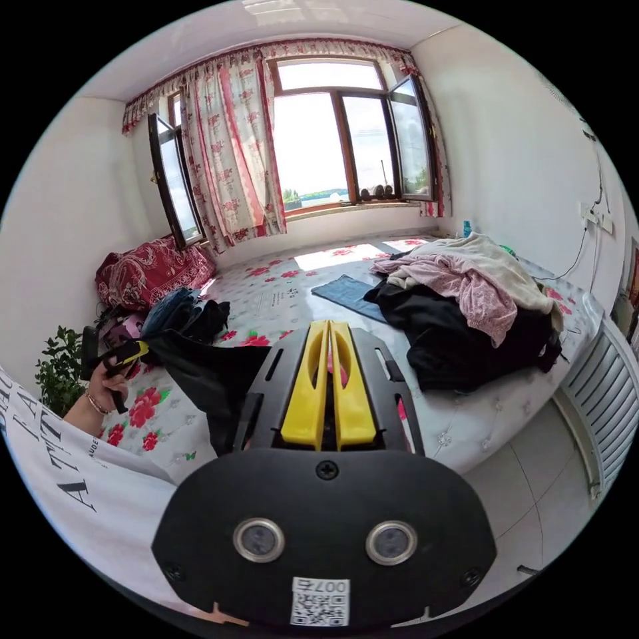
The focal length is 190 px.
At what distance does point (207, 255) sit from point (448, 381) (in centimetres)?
229.8

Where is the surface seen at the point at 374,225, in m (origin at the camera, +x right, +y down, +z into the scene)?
(0.676, -1.184, 1.965)

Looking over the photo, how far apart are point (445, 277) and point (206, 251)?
219.1cm

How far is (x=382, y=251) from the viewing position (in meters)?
1.554

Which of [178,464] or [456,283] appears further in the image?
[456,283]

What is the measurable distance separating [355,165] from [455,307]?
2279 millimetres

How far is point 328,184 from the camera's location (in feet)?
6.143

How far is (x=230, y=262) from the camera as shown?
6.329 ft

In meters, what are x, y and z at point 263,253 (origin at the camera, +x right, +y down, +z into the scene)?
(-0.590, -0.803, 1.952)

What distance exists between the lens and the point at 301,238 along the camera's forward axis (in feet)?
6.334

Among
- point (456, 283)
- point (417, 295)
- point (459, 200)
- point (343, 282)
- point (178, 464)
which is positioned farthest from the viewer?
point (459, 200)

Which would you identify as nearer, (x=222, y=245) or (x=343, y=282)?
(x=343, y=282)

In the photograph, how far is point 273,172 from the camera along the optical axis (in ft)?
4.872

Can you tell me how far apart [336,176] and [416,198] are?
3.304ft

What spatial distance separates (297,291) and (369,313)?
502 millimetres

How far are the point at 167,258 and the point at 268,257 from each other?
1027 mm

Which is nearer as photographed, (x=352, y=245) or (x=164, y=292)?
(x=164, y=292)

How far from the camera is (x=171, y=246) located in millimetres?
1314

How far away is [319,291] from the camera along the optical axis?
1048 mm

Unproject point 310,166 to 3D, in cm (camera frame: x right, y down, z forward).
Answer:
(-7.4, -183.0, 170.1)

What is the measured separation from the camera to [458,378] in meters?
0.394

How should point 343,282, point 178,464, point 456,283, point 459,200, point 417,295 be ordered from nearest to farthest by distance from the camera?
point 178,464 < point 456,283 < point 417,295 < point 343,282 < point 459,200

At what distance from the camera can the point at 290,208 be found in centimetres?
193.9
